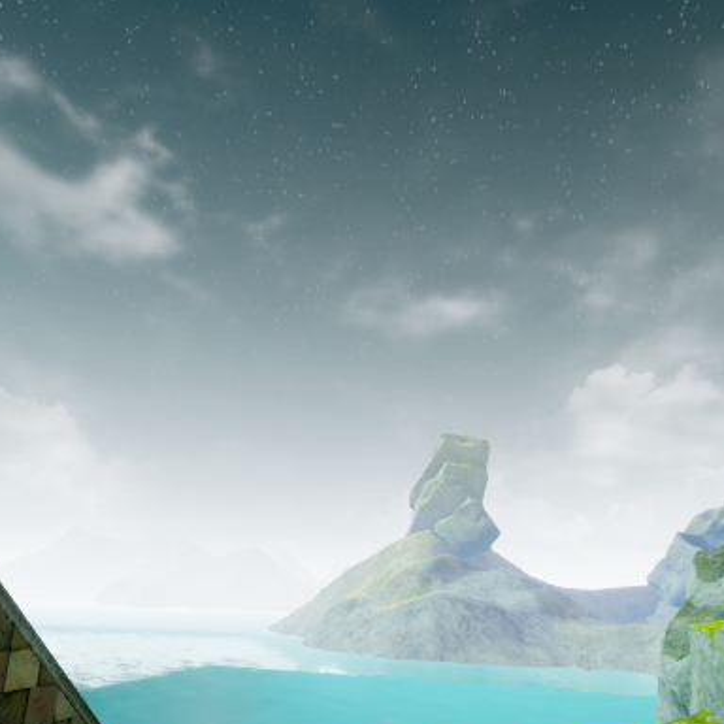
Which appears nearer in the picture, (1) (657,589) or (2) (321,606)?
(1) (657,589)

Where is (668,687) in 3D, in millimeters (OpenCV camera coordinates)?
(3311, 3592, 6659)

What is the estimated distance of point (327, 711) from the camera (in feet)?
114

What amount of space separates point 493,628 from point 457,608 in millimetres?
2817

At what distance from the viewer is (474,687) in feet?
118

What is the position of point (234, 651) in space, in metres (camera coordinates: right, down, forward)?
(-14.56, 32.81, 64.03)

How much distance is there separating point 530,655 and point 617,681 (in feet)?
17.3

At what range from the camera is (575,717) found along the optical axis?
106 ft

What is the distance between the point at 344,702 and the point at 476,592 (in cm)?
1778

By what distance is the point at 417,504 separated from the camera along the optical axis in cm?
7721

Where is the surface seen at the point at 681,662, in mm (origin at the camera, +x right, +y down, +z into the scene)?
(3478, 3349, 6748)

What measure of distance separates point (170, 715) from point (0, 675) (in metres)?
44.0

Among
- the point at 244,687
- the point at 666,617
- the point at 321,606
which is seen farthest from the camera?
the point at 321,606

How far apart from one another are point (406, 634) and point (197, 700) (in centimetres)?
1935

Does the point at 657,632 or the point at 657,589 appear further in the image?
the point at 657,589

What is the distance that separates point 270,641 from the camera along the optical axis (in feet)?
206

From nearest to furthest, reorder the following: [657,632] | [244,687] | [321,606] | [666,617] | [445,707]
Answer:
[445,707] → [657,632] → [244,687] → [666,617] → [321,606]

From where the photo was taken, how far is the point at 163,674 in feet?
206

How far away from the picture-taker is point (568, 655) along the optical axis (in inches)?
1627

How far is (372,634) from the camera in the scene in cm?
4322

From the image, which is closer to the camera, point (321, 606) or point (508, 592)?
point (508, 592)

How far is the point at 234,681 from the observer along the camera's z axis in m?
50.5

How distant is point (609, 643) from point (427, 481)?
1526 inches
